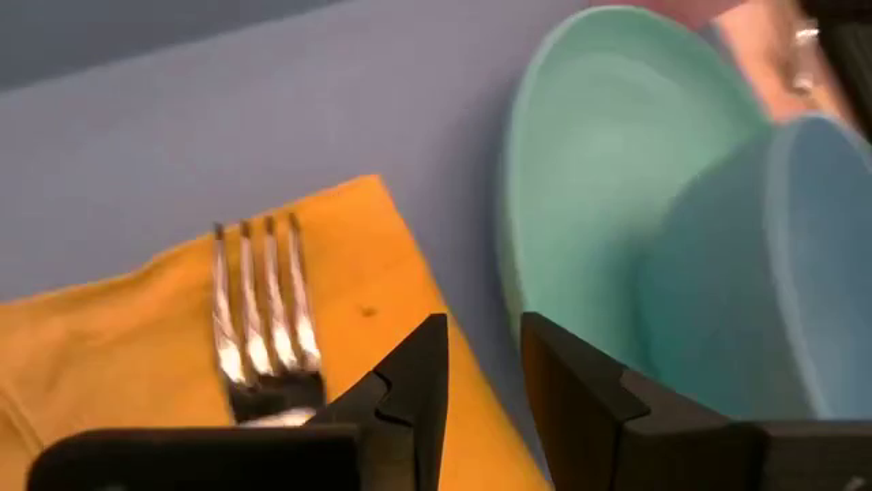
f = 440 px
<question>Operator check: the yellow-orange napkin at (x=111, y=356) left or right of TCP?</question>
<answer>left</answer>
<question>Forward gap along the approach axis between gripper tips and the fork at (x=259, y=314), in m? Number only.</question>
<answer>0.013</answer>
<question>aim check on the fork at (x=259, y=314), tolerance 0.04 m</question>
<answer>No.</answer>
